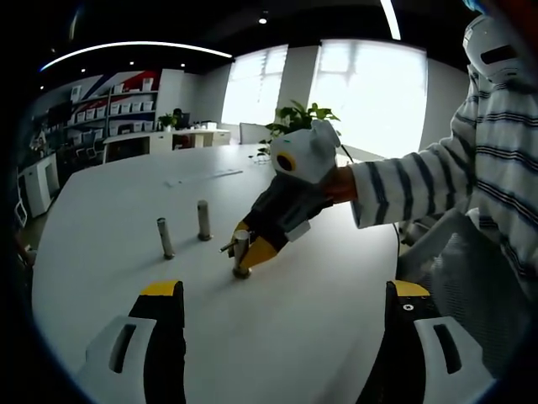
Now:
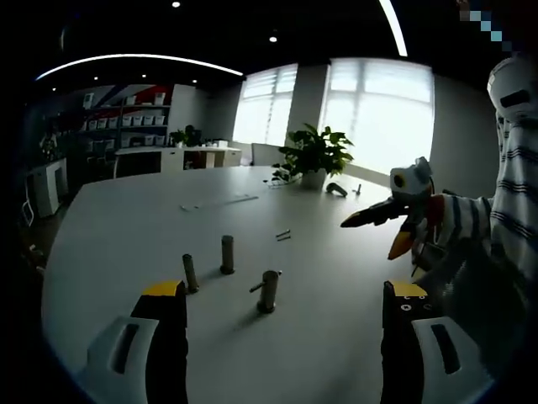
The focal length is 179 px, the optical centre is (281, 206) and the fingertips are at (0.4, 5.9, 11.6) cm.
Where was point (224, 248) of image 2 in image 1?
[199, 214]
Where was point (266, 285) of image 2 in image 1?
[239, 248]
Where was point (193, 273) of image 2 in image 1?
[168, 239]
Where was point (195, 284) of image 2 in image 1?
[171, 250]
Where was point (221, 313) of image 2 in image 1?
[195, 279]
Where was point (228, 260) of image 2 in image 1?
[204, 226]
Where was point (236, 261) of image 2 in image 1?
[213, 228]
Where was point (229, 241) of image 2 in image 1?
[204, 205]
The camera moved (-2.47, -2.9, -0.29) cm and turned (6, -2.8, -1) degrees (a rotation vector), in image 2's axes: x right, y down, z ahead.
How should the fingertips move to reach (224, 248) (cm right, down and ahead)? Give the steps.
In image 1: (199, 214)
Lens distortion: too large to triangulate
Estimated depth ~ 26.2 cm
Right of the camera ~ -8.9 cm
Down from the camera ~ 6.6 cm
Offset = (right, down, depth) - fingertips = (-8.9, 6.6, 26.2) - (0.4, 5.9, 11.6) = (-9.3, 0.7, 14.6) cm
Between the fingers? no
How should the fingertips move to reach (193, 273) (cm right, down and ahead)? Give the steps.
In image 1: (168, 239)
Lens distortion: too large to triangulate
Estimated depth ~ 21.1 cm
Right of the camera ~ -12.1 cm
Down from the camera ~ 9.3 cm
Offset = (right, down, depth) - fingertips = (-12.1, 9.3, 21.1) - (0.4, 5.9, 11.6) = (-12.5, 3.4, 9.5) cm
Between the fingers? no
